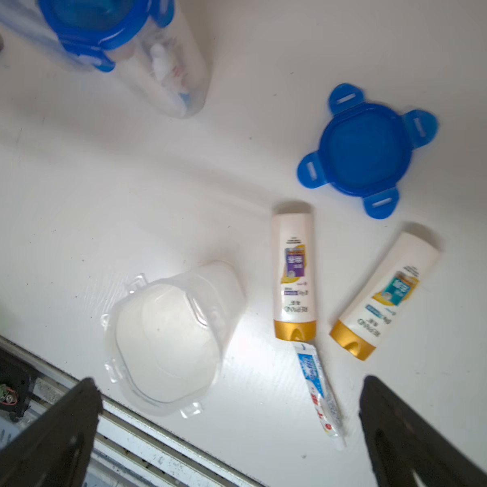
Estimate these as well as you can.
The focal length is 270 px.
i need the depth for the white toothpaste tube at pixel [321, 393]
281 mm.
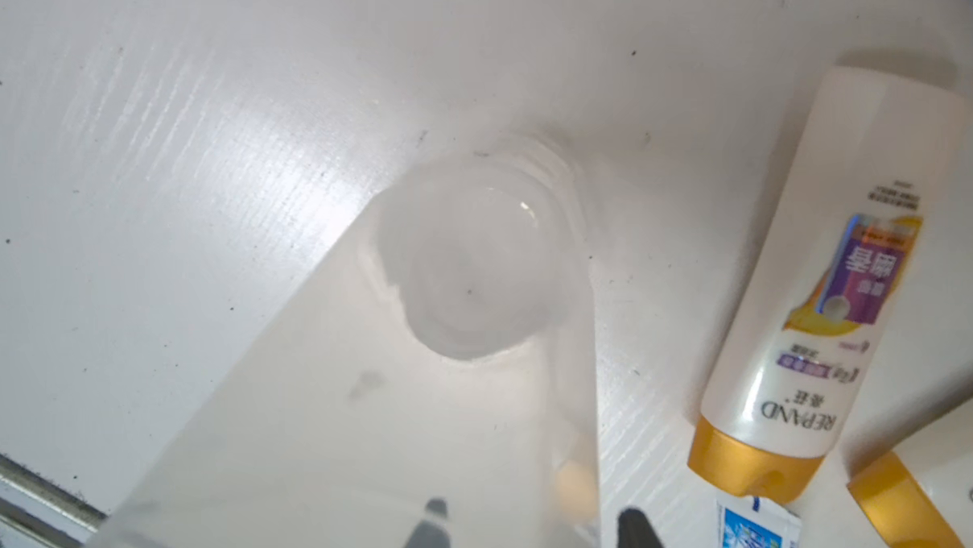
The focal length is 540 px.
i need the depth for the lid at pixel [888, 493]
171 mm.
